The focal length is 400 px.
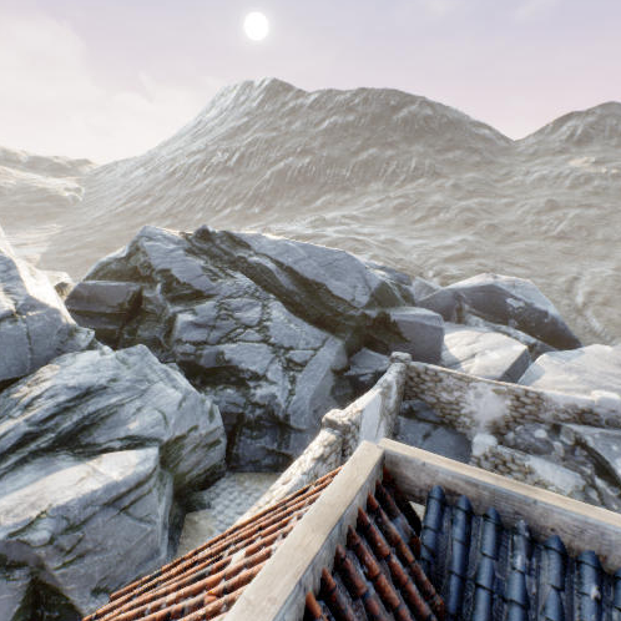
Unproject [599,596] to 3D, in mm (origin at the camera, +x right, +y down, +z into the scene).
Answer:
(1745, 1720, 2661)

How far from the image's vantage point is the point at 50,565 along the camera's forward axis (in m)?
7.49

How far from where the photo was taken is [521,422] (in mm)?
14068

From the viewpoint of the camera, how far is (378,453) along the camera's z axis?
10.7 feet

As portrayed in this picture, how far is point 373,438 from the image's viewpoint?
12387 millimetres

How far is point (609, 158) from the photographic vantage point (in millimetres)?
78138

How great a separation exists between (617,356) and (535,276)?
27.7 m

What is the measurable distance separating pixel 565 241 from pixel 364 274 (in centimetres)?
4663

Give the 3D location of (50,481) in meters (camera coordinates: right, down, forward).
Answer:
(-5.46, 3.56, 8.51)

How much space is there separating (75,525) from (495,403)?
12.6m

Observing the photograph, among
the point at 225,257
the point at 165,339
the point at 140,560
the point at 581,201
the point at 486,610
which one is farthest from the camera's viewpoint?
the point at 581,201

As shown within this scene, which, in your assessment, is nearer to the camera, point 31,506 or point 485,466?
point 31,506

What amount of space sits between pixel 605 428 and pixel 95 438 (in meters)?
14.7

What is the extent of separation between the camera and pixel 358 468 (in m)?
3.06

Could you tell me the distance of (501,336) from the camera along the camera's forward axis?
1963 centimetres

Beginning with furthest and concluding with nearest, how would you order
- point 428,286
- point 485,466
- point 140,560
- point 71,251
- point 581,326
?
point 71,251, point 581,326, point 428,286, point 485,466, point 140,560

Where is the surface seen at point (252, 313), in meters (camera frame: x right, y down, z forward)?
(-2.32, 0.07, 15.78)

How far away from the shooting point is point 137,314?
17378 mm

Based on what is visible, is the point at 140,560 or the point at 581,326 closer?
the point at 140,560

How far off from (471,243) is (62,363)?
4787 centimetres

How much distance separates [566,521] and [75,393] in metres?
11.1

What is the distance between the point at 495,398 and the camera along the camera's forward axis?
14.2m

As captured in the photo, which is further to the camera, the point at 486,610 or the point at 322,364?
the point at 322,364
